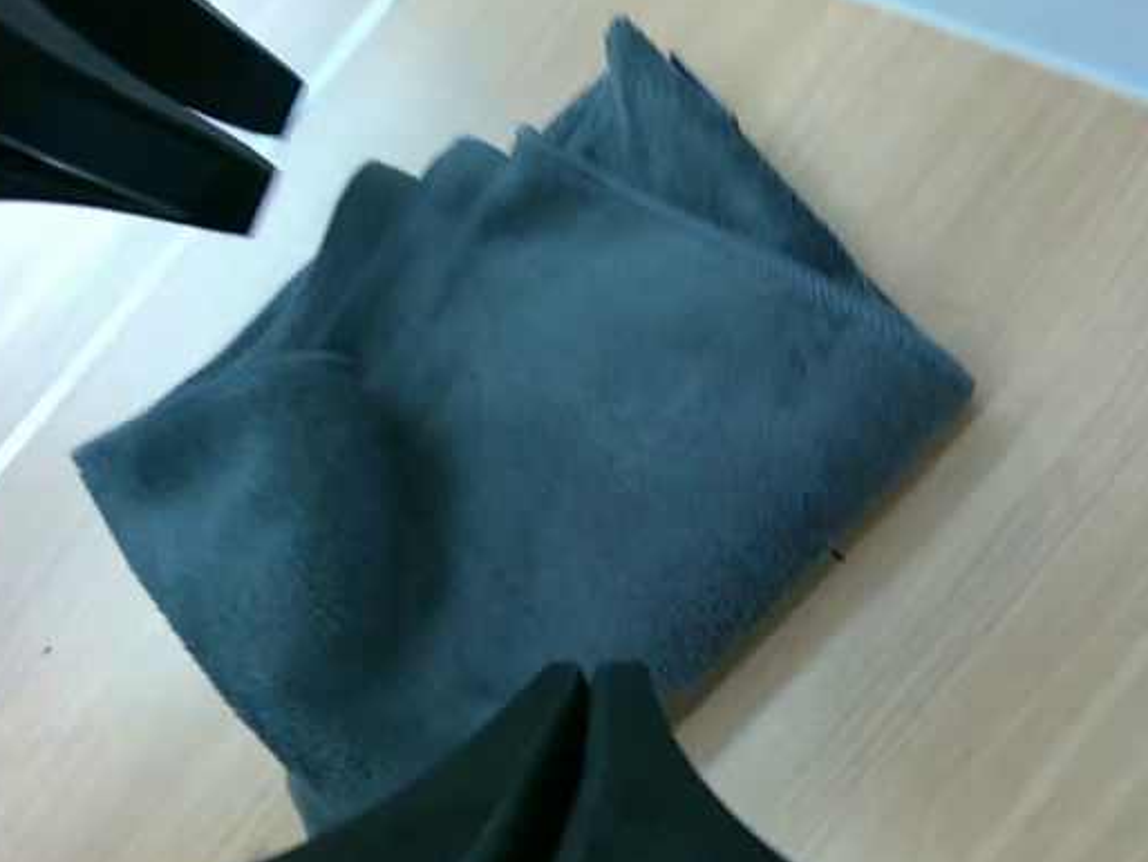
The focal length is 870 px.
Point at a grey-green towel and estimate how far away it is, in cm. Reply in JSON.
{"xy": [578, 390], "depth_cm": 24.3}
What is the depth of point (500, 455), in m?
0.246
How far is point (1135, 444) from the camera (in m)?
0.200
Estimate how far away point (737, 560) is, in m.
0.215
